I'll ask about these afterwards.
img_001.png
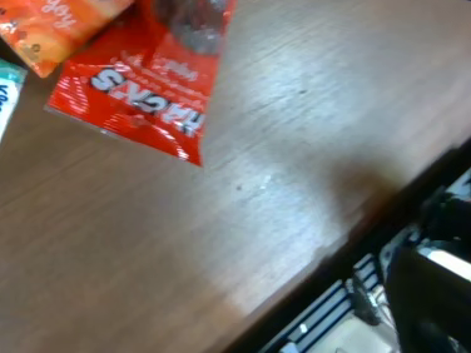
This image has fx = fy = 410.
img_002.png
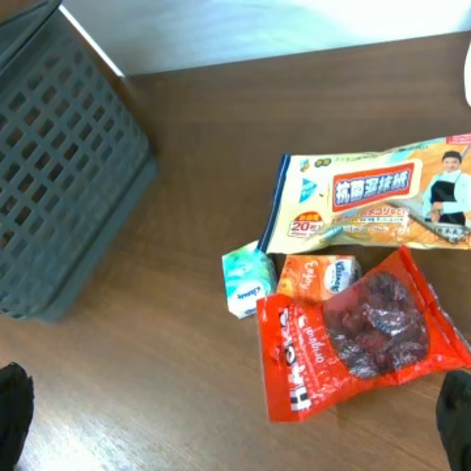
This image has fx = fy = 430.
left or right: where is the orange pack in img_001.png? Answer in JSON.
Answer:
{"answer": "left"}
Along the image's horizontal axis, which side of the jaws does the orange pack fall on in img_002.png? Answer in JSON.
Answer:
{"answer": "right"}
